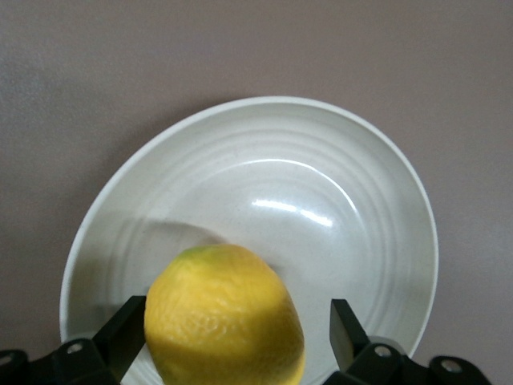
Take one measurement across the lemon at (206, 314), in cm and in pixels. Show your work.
Physical span ~ 6.1 cm
Endpoints: (145, 314), (296, 314)
Span in the image = 296 - 145 = 151 px
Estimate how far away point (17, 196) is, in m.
0.136
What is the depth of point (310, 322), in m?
0.185
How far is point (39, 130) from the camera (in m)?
0.135
